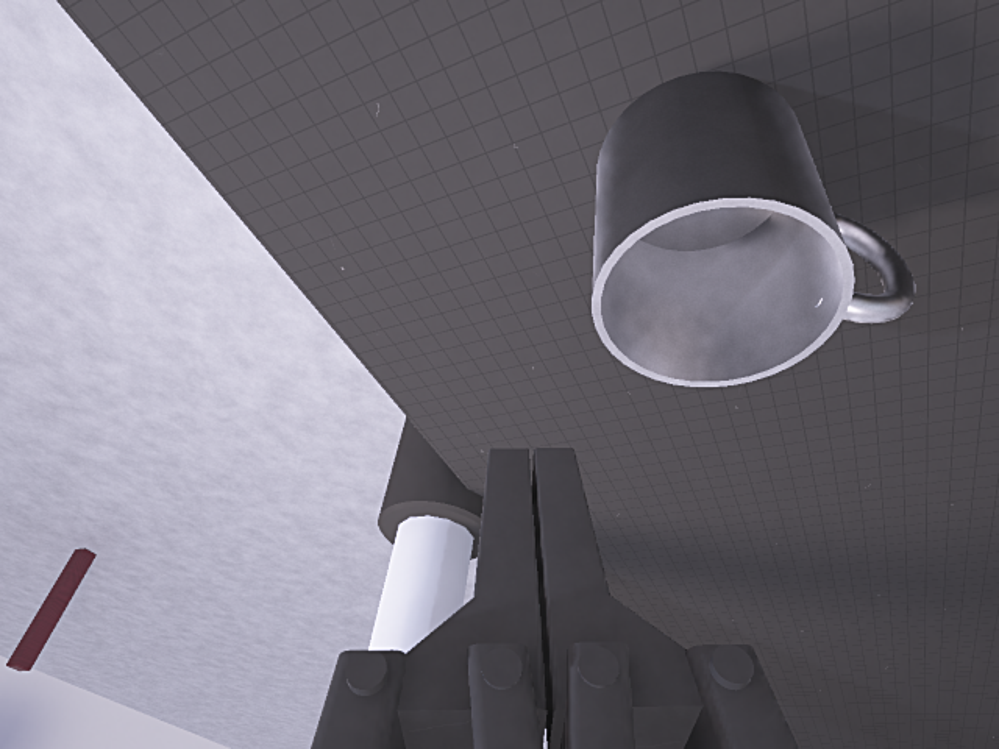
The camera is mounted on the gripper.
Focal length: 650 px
Q: What is the remaining forward travel for the fingers to reach the mug at (x=725, y=261)?
A: 17.5 cm or so.
Q: If the gripper were to line up with the mug at (x=725, y=261), would it shift left or right?
A: For the mug at (x=725, y=261), it's right.
Q: Estimate depth: pixel (x=711, y=353).
A: Maybe 25.0 cm.
Q: left or right to line up w/ pixel (x=711, y=353)?
A: right
Q: Distance, please: fingertips to pixel (x=494, y=376).
A: About 27.2 cm from pixel (x=494, y=376).
Q: How far to go forward till I'm level with pixel (x=412, y=256)?
A: About 21.2 cm along the axis.
